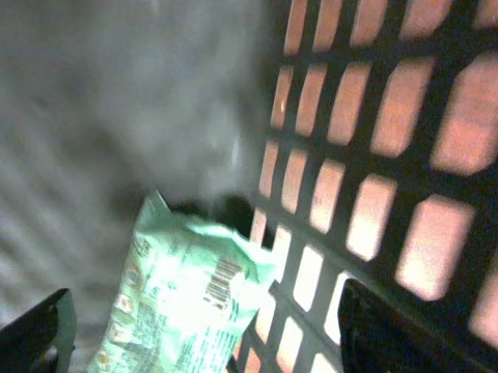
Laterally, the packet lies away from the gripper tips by 0.001 m right.
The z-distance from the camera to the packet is 0.169 m.
